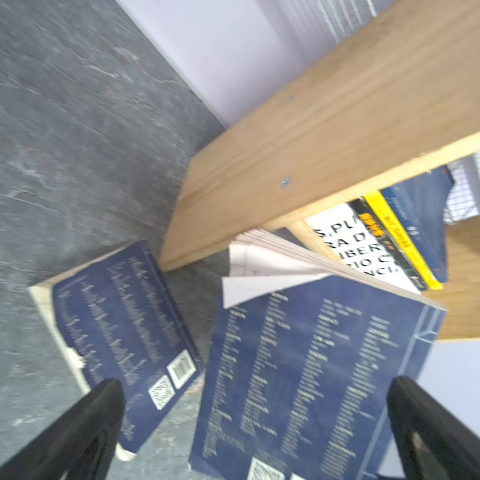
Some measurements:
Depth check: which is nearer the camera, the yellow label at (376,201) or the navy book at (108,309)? the yellow label
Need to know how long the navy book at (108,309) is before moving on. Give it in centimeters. 18.4 centimeters
